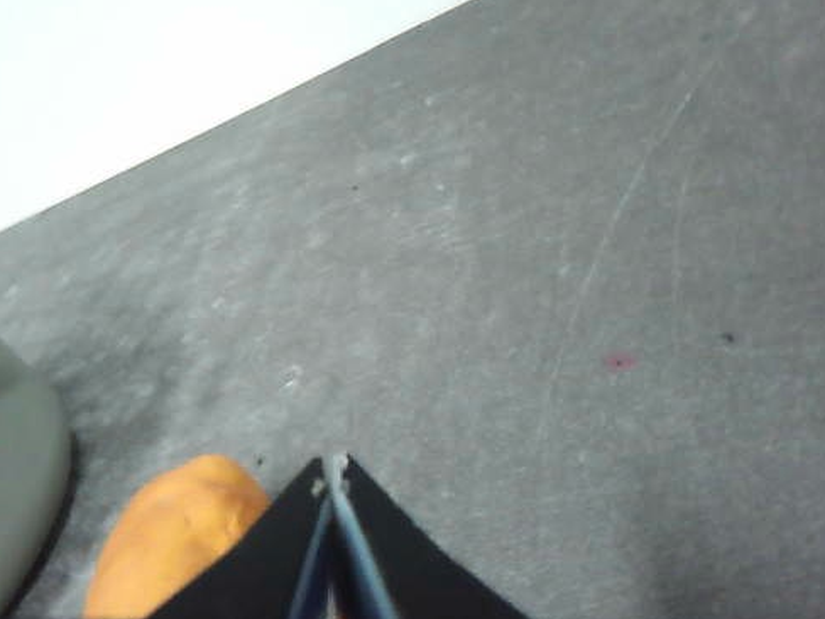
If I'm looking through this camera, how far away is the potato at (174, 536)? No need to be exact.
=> 23 cm
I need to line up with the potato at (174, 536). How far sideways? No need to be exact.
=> left 5 cm
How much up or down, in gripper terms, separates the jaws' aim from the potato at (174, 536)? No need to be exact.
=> down 7 cm
